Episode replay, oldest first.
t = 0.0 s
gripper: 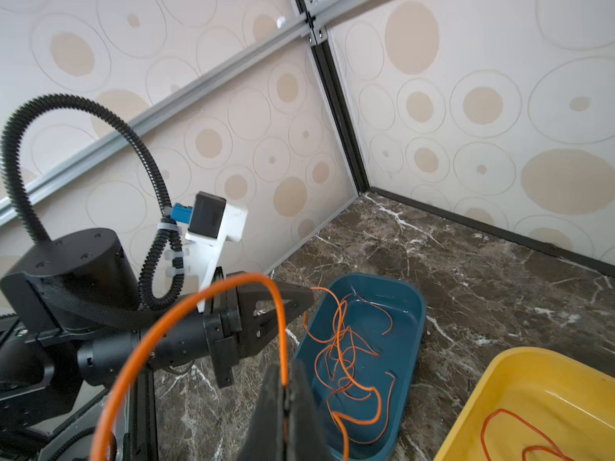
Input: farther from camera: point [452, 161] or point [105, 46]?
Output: point [452, 161]
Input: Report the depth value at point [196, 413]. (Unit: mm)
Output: 472
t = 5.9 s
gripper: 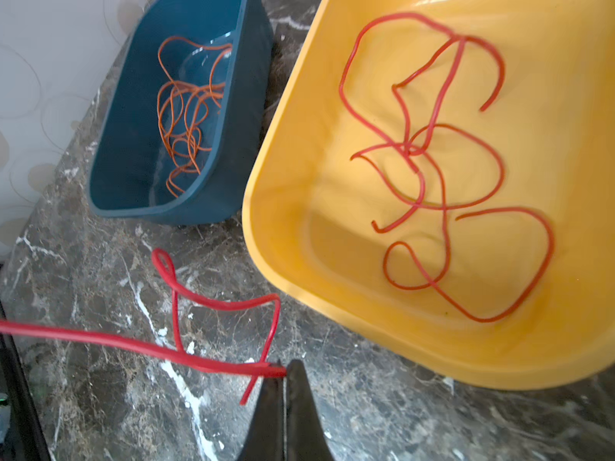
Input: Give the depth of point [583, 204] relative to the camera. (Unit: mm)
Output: 129
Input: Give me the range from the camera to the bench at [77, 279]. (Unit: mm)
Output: 307
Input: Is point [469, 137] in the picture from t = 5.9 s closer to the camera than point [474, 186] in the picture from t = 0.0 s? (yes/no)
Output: yes
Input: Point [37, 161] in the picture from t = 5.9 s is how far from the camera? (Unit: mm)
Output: 436
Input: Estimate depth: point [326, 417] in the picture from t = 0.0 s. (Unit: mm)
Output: 390
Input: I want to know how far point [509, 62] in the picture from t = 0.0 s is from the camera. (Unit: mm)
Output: 377
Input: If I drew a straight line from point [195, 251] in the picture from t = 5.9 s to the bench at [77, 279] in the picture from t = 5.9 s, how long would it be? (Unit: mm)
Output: 202
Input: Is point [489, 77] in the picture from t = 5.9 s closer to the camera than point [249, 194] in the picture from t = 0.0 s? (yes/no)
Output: yes
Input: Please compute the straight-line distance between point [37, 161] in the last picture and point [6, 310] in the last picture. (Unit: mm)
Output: 251
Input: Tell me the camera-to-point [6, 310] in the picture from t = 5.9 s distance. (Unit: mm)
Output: 361
